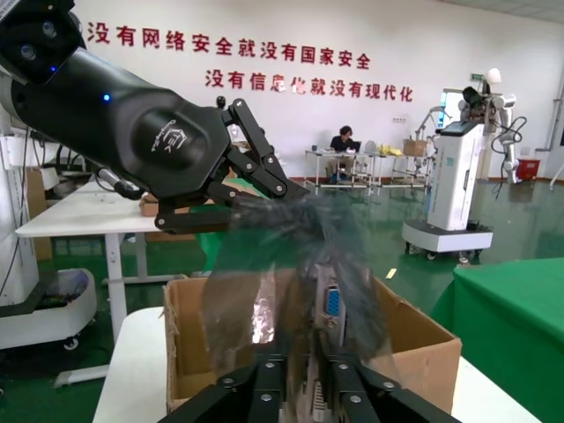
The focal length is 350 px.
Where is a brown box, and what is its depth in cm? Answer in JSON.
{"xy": [414, 147], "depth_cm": 570.4}
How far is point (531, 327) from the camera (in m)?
0.793
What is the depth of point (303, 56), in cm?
575.8
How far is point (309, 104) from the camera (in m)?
5.946
